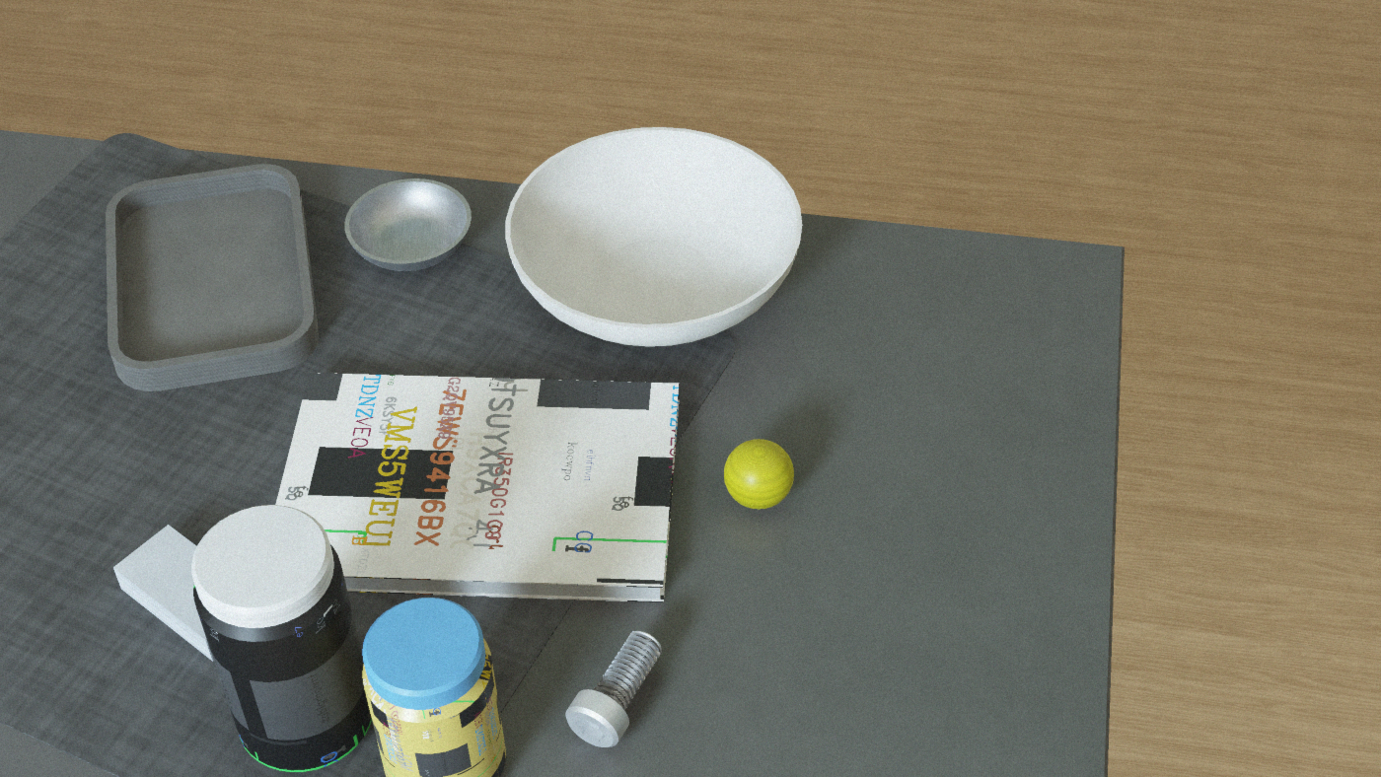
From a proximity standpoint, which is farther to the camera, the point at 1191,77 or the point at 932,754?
the point at 1191,77

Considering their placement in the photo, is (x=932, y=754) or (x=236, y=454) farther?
(x=236, y=454)

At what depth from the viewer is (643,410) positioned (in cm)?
114.9

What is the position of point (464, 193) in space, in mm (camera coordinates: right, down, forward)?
(-151, -130, 1306)

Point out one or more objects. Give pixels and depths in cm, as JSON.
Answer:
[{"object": "book", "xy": [489, 483], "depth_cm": 111.3}, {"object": "ball", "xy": [759, 473], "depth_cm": 108.9}]

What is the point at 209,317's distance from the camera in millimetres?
1224

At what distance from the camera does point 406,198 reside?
4.208ft

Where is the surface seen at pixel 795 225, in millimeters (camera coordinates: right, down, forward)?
(65, -101, 1207)

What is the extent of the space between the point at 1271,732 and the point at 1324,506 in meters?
0.281

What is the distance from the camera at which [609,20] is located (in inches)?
98.13

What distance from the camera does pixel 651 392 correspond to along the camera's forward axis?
115.9 centimetres

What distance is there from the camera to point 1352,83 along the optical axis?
2383mm

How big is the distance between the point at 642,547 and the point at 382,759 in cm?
19.0

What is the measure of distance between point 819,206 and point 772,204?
3.321 feet

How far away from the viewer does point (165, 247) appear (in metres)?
1.269

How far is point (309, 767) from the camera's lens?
993 mm

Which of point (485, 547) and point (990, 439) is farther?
point (990, 439)

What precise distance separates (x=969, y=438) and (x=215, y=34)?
1612 mm
